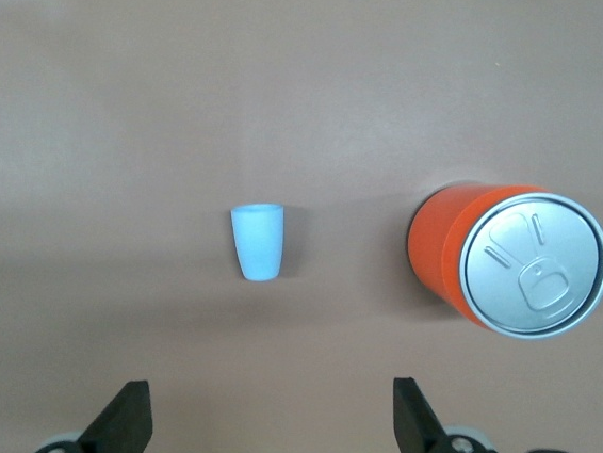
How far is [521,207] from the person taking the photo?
44.5 centimetres

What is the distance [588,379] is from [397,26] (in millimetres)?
643

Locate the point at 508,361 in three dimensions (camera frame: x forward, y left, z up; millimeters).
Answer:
(668, -340, -222)

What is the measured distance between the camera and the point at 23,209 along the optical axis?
65.3 cm

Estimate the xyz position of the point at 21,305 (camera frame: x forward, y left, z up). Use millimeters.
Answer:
(671, 463, -130)

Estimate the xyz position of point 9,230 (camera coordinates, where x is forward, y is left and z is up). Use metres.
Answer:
(0.657, 0.472, -0.007)

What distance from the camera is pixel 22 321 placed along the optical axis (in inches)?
26.55

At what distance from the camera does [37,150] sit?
25.30 inches

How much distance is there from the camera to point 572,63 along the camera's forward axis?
0.614 m

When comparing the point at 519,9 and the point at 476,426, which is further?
the point at 476,426

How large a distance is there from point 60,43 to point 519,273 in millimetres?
711

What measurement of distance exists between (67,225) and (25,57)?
263mm

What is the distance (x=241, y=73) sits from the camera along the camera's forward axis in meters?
0.625

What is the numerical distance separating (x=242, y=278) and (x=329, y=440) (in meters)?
0.316

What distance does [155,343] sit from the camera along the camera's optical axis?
676mm

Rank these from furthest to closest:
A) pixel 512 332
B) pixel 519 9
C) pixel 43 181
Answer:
pixel 43 181
pixel 519 9
pixel 512 332

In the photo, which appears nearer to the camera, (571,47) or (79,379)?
(571,47)

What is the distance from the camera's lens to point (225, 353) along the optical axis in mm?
676

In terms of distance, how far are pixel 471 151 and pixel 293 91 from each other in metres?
0.287

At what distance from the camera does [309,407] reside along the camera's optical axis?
0.684 m

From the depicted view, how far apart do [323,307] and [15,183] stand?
529 mm

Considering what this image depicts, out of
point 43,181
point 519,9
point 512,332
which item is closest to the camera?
point 512,332

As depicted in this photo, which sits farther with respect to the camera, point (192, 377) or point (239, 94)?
point (192, 377)
